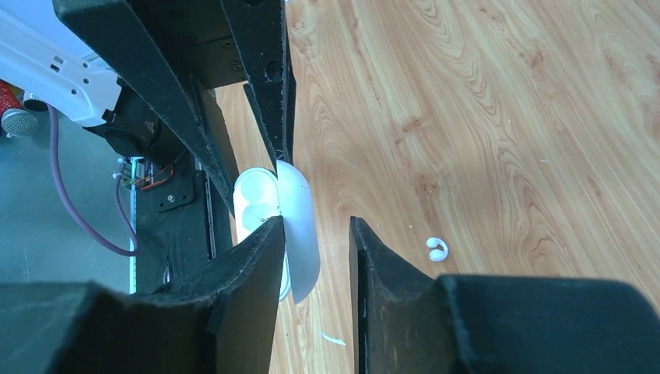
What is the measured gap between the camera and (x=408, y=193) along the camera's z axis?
0.423 meters

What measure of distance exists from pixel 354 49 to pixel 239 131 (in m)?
0.222

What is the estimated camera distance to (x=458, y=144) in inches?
16.83

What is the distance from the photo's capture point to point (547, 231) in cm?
36.8

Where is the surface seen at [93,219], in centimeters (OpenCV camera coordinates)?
(-38.1, 5.6, 54.1)

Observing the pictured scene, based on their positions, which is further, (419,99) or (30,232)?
(30,232)

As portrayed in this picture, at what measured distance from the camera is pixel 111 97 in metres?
0.390

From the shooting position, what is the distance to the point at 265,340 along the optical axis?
0.103 m

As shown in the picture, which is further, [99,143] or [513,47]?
[99,143]

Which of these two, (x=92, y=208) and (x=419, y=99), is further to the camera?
(x=92, y=208)

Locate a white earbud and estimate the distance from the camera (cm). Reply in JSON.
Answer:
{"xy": [438, 249], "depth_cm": 38.8}

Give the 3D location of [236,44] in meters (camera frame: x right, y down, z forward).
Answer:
(-0.033, -0.052, 0.123)

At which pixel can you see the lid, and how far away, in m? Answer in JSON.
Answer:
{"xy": [300, 226], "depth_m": 0.145}

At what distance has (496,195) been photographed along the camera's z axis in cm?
39.5

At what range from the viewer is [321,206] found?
0.448 meters

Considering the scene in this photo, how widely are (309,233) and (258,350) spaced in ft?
0.198

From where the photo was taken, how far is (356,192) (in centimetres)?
44.1

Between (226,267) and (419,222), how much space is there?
0.347 meters

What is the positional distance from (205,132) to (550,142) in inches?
16.13
